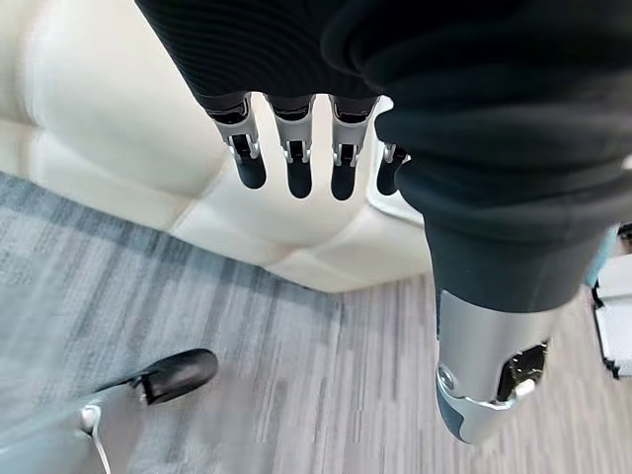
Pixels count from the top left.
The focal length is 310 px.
Please compare the spot at (180, 400) and the spot at (452, 265) and say which is nearer to the camera. spot at (452, 265)
Please compare the spot at (115, 228) and the spot at (316, 54) and say which is nearer to the camera. spot at (316, 54)
Please compare the spot at (502, 438) and the spot at (470, 392) and say which is nearer to the camera. spot at (470, 392)
